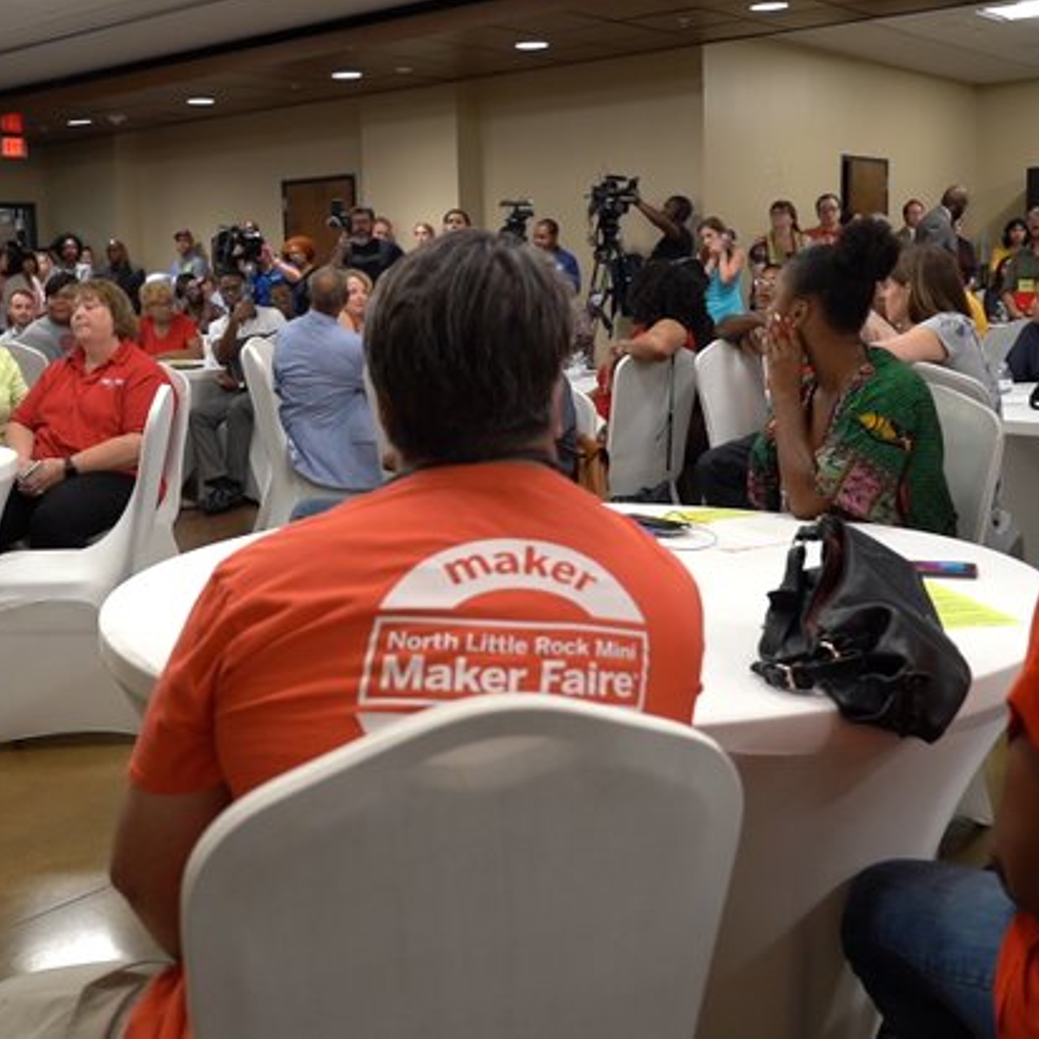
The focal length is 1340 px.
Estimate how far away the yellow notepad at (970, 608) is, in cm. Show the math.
Edge pixels: (926, 581), (1014, 625)
Real size ≈ 12.5 cm
Apparent size = √((1014 − 926)² + (625 − 581)²) = 98 px
Distance = focal length × real size ÷ apparent size = 1340 × 12.5 ÷ 98 = 170.9 cm
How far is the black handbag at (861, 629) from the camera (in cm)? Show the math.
Edge pixels: (767, 594), (969, 690)
Real size ≈ 22.9 cm
Apparent size = √((969 − 767)² + (690 − 594)²) = 224 px
Distance = focal length × real size ÷ apparent size = 1340 × 22.9 ÷ 224 = 137.0 cm
